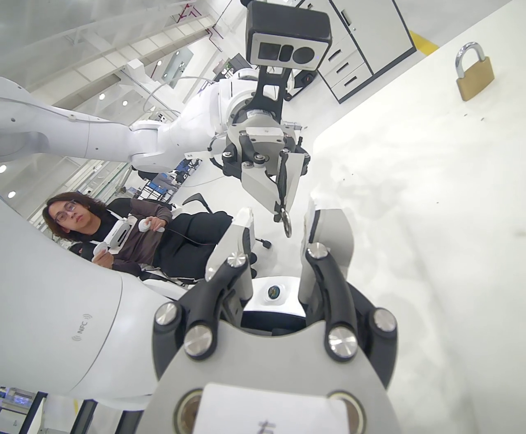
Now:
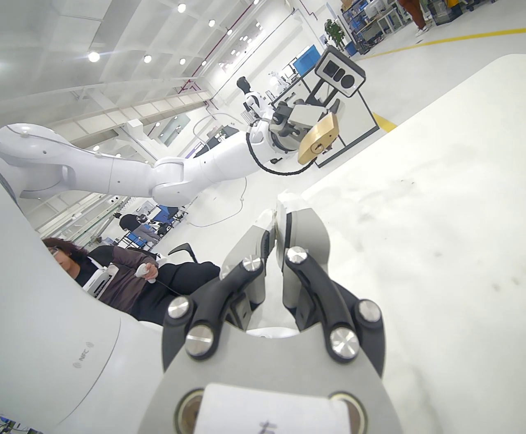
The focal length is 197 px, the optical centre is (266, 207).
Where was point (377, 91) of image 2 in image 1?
[418, 4]
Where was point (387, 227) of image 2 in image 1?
[442, 185]
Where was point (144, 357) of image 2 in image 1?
[149, 321]
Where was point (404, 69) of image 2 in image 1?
out of view
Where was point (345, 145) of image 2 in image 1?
[373, 73]
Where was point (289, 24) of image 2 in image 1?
out of view
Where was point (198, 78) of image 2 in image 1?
[197, 1]
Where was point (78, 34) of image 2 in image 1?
out of view
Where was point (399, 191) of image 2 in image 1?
[463, 131]
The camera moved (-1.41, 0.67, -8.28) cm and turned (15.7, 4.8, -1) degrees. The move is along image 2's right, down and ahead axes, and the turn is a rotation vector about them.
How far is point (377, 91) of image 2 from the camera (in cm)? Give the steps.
Match in image 1: (418, 4)
Lens distortion: too large to triangulate
Depth ~ 286.3 cm
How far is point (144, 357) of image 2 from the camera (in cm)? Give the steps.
Match in image 1: (149, 321)
Lens distortion: too large to triangulate
Depth ~ 33.0 cm
